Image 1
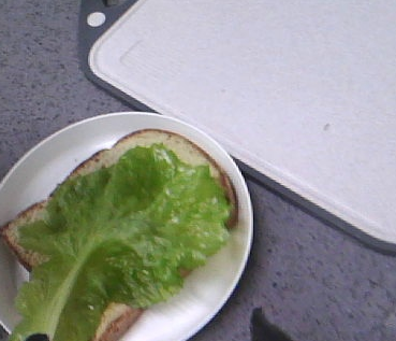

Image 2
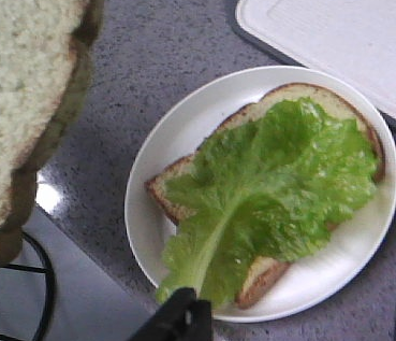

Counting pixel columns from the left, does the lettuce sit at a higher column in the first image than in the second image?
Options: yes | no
no
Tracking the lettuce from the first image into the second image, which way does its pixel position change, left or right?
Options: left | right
right
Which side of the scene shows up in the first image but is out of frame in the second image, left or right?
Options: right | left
right
